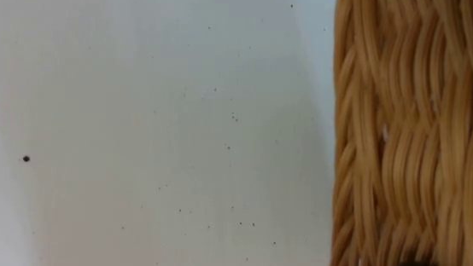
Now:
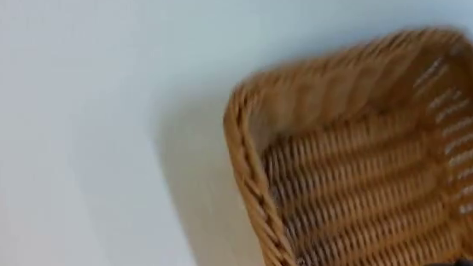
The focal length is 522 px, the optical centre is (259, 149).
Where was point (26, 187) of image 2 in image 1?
out of view
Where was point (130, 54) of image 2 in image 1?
out of view
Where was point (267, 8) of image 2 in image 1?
out of view
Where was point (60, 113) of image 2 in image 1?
out of view
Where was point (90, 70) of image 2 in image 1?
out of view
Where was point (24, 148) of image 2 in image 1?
out of view
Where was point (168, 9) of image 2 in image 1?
out of view
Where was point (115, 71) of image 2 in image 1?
out of view
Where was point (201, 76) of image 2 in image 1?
out of view
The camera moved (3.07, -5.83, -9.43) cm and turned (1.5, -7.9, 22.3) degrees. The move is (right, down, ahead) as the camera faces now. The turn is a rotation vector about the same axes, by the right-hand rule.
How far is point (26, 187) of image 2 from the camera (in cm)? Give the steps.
Same point in image 1: out of view, so can't triangulate
Depth ≈ 32.2 cm
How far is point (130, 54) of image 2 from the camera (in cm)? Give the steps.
Same point in image 1: out of view, so can't triangulate
Depth ≈ 35.7 cm
